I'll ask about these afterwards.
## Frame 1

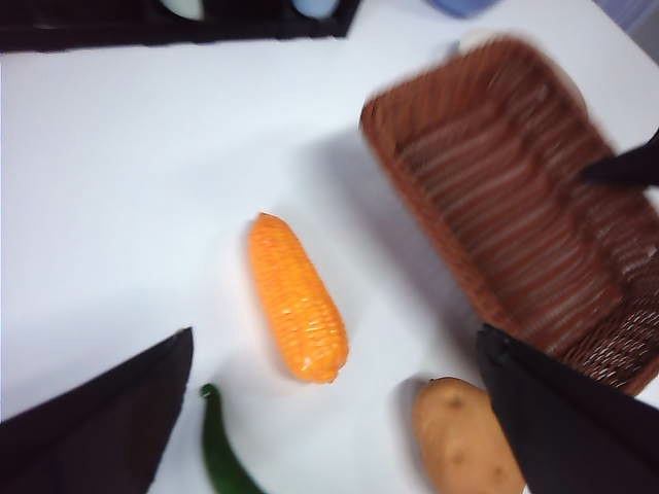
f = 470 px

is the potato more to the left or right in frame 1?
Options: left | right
right
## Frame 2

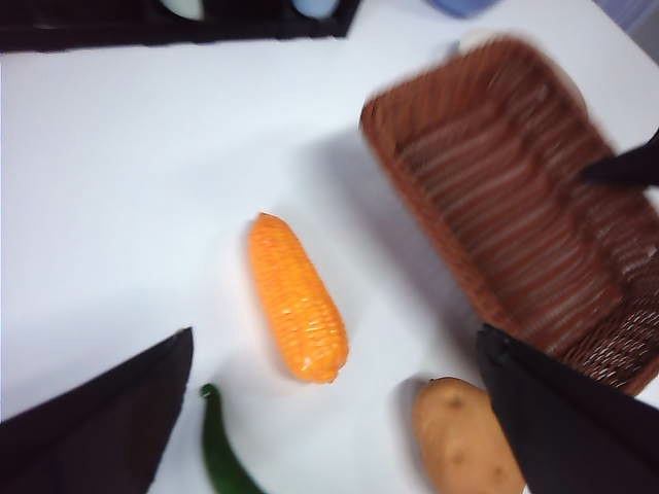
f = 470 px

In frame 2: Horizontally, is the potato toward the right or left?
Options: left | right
right
